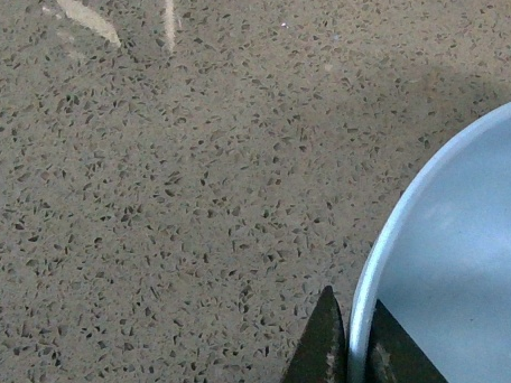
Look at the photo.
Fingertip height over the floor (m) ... 0.038
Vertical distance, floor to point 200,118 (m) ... 0.000
